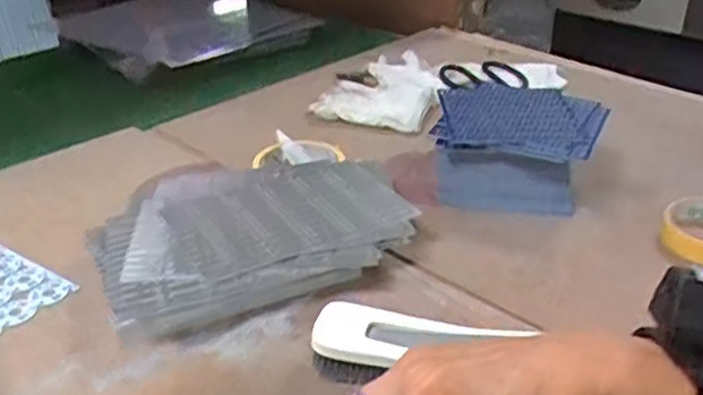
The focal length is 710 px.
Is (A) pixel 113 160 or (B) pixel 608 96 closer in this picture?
(A) pixel 113 160

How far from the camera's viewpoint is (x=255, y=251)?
561 millimetres

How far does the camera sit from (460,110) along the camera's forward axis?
2.302 ft

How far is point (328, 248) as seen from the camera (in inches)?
22.34

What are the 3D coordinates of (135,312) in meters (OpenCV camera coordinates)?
(-0.155, 0.083, 0.512)

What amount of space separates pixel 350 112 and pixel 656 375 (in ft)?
1.944

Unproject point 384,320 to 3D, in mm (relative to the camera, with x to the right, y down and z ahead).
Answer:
(23, 85, 489)

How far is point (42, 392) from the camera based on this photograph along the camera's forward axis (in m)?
0.477

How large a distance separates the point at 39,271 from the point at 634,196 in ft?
1.777

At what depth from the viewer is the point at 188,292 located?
52.2 centimetres

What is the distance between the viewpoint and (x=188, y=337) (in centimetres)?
52.3

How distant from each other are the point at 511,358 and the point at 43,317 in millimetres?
385

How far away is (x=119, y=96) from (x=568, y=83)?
0.648m

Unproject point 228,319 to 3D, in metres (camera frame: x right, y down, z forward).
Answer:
(-0.092, 0.091, 0.530)

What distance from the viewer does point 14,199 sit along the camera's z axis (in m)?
0.688

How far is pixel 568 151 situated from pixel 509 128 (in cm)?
6.1

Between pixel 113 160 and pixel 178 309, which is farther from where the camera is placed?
pixel 113 160

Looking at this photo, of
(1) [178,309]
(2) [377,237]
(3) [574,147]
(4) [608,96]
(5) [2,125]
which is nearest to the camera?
(1) [178,309]

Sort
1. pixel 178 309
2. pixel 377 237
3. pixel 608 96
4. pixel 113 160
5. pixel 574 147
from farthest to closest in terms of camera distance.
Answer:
pixel 608 96
pixel 113 160
pixel 574 147
pixel 377 237
pixel 178 309

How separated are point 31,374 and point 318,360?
19.9 centimetres

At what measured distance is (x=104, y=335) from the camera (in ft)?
1.696

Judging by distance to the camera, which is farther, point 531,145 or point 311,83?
point 311,83

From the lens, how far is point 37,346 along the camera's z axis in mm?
518
